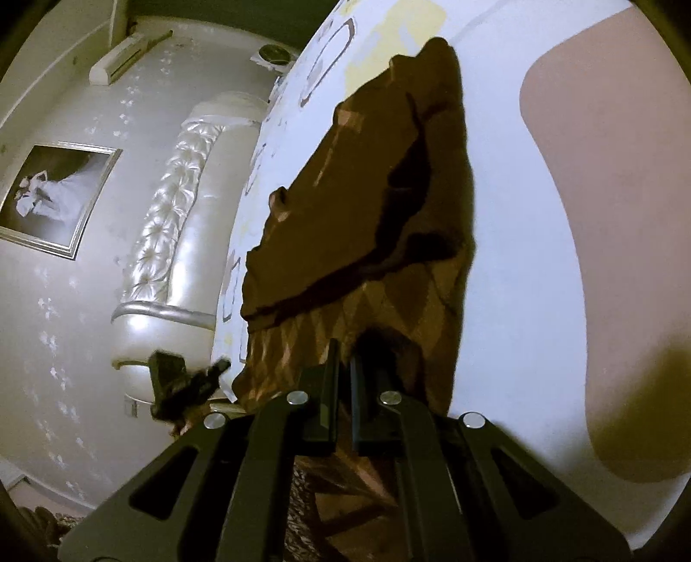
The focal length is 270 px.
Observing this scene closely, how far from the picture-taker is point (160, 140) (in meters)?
1.414

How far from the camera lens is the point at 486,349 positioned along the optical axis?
9.3 centimetres

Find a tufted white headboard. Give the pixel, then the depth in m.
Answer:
(173,208), 1.171 m

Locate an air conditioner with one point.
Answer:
(125, 56)

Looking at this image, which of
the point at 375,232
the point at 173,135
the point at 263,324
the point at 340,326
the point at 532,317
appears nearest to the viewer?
the point at 532,317

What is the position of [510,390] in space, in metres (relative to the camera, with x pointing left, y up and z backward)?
(-0.061, -0.041, -0.079)

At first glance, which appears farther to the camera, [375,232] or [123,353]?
[123,353]

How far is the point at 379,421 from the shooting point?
2.87 inches

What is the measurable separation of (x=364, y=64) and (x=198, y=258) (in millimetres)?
1133

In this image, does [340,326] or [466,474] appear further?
[340,326]

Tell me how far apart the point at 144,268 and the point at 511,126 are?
144.1cm

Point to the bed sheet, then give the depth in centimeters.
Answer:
(518, 216), 8.9 centimeters

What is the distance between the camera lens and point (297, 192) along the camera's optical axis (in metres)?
0.318

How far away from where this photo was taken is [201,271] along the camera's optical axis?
1.109 m

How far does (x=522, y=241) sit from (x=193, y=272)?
4.180ft

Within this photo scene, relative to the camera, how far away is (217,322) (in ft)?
3.439

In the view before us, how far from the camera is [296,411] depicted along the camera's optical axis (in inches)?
2.94

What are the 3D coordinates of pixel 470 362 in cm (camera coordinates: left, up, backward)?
(-5.1, -3.4, -9.8)

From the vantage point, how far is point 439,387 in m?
0.105

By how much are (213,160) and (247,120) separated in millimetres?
385
